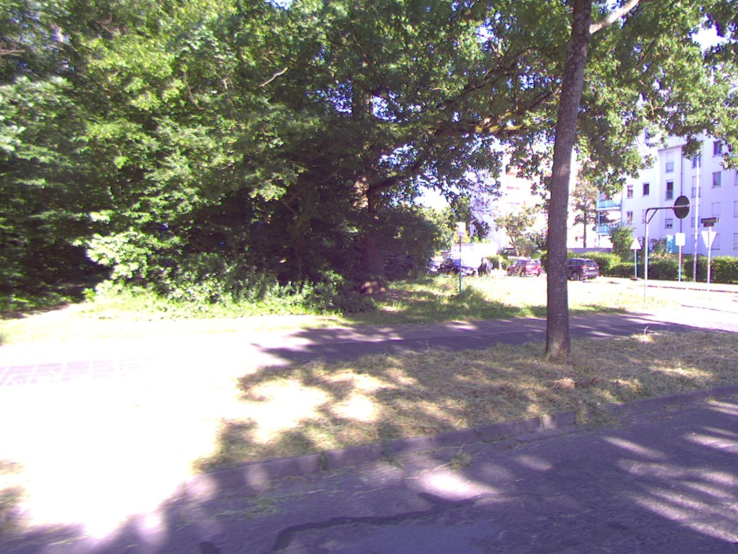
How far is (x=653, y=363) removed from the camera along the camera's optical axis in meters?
7.20

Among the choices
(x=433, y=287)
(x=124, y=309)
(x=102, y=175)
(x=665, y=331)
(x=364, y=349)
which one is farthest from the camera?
(x=433, y=287)

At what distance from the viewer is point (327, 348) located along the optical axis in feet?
28.5

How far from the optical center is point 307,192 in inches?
548

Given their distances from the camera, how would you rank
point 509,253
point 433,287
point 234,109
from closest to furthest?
point 234,109 → point 433,287 → point 509,253

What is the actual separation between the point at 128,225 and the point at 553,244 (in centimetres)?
1231

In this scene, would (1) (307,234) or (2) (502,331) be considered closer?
(2) (502,331)

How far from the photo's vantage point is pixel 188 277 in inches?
597

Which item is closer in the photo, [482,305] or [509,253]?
[482,305]

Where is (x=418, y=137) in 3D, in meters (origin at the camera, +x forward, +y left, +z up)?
(11.37, -1.02, 2.71)

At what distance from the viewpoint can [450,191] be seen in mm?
16489

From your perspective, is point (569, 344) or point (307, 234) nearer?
point (569, 344)

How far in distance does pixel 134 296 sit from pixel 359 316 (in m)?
5.53

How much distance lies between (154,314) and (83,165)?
5328 mm

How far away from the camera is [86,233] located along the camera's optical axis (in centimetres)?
1658

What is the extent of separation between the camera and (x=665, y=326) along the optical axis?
37.5 ft

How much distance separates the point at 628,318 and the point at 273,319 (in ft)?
25.9

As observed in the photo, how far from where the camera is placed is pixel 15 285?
18.6 meters

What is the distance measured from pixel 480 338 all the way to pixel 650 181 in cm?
5490

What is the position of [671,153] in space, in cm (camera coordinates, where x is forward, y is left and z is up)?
(5392, -3052, 1194)

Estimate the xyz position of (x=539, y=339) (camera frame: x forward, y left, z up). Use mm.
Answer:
(8921, -2749, -963)

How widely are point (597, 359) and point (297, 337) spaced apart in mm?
4771

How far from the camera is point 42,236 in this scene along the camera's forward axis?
17836 millimetres
